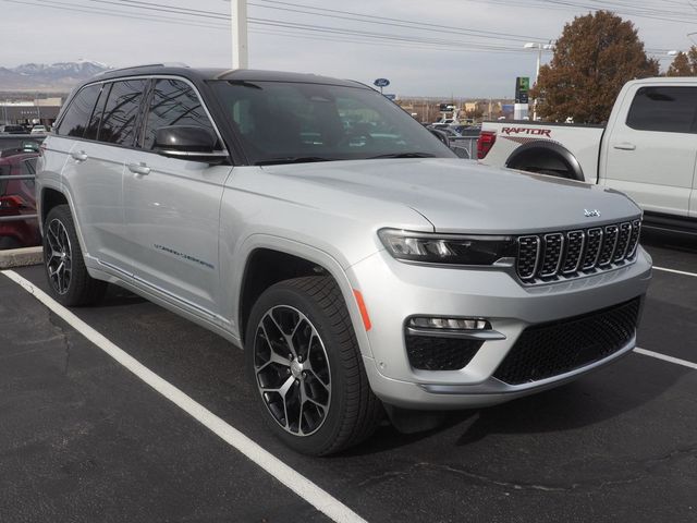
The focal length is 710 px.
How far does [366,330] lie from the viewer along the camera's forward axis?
283 centimetres

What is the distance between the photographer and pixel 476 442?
3.50m

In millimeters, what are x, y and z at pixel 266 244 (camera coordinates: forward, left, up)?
(3312, 385, 79)

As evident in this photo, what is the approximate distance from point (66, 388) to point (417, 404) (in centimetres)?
235

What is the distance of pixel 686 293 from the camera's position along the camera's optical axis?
21.0 feet

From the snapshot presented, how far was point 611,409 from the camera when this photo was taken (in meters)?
3.89

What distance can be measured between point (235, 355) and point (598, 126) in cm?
585

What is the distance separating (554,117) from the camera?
34.8 m

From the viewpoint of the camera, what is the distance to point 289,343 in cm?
328

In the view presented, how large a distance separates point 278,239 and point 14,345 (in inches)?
106

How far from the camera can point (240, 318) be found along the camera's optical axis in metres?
3.63

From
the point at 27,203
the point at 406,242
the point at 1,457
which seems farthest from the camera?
the point at 27,203

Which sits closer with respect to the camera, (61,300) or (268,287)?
(268,287)

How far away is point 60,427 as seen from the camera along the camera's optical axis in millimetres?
3641

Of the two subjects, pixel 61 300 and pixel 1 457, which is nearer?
pixel 1 457

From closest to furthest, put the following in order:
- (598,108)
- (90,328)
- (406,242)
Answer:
(406,242)
(90,328)
(598,108)

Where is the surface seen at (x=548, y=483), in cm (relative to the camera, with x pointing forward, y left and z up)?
(312, -88, -98)

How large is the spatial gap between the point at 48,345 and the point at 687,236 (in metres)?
6.55

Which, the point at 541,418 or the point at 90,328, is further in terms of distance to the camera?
the point at 90,328

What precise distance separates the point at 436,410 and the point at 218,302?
141cm

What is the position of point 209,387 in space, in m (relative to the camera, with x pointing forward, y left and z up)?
(4.19, 0.82, -0.74)

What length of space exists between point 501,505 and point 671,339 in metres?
2.79

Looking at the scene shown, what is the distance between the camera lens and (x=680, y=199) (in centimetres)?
773
